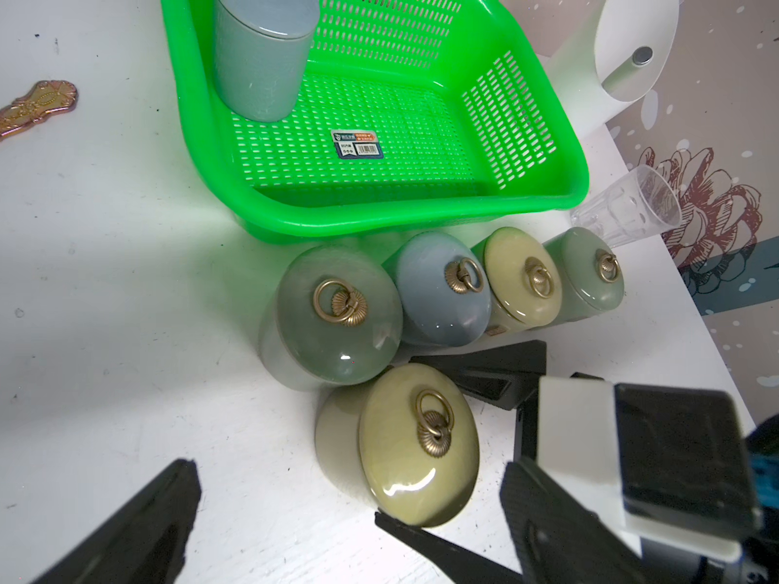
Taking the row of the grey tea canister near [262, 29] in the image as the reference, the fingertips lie below it.
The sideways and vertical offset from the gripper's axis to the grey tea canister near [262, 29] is 2.5 in to the left and 5.3 in up.
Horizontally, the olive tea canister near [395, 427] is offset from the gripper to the right.
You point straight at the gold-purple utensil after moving 8.9 in to the left and 3.7 in up.
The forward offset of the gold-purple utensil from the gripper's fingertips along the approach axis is 8.6 in.
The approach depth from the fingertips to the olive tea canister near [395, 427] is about 2.4 in.
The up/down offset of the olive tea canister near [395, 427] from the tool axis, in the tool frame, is 2.1 in down.
